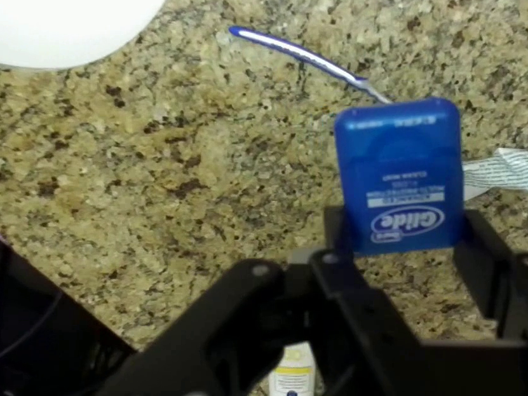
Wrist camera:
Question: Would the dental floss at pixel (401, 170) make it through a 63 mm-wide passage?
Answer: Yes

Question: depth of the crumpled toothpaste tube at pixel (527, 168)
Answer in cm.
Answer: 36.3

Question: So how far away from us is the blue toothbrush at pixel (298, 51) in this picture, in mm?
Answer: 363

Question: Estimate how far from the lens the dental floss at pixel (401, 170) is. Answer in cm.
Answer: 15.5

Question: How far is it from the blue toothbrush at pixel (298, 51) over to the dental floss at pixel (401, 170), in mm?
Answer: 235

